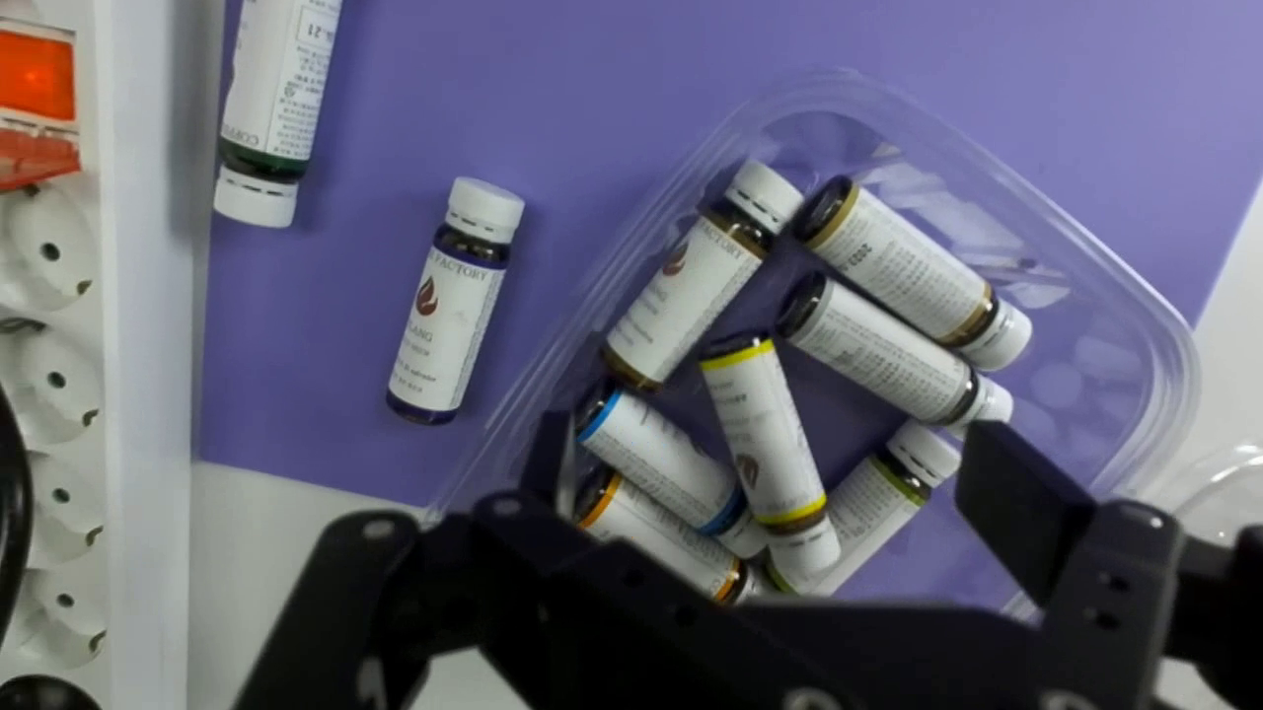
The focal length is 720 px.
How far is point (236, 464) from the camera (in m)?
0.263
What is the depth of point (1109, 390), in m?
0.250
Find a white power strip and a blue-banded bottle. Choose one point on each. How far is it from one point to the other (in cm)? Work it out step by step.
White power strip: at (149, 395), depth ≈ 23.3 cm
Blue-banded bottle: at (449, 306), depth ≈ 22.2 cm
Difference in the image plane ≈ 10.3 cm
Depth difference = 23.3 - 22.2 = 1.1 cm
Straight-line distance = sqrt(difference in the image plane^2 + depth difference^2) = sqrt(10.3^2 + 1.1^2) = 10.4 cm
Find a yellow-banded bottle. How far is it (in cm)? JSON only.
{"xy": [765, 435], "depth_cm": 21.9}
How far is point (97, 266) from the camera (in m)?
0.207
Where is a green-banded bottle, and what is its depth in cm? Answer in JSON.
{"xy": [272, 88], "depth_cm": 20.3}
